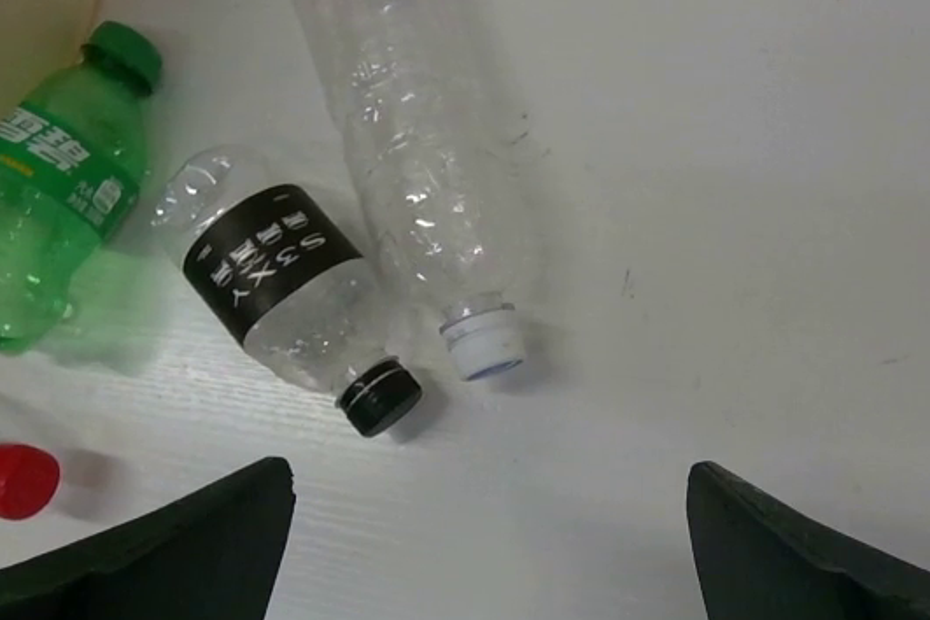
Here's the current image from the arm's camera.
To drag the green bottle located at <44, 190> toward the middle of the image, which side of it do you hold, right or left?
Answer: Right
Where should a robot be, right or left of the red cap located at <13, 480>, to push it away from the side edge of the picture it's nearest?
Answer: Left
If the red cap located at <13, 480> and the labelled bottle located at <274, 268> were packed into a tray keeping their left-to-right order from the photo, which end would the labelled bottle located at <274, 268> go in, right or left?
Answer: Right
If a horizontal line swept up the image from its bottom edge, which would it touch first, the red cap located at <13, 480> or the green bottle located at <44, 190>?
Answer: The red cap
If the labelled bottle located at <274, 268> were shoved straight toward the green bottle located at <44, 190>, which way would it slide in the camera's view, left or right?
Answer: Left
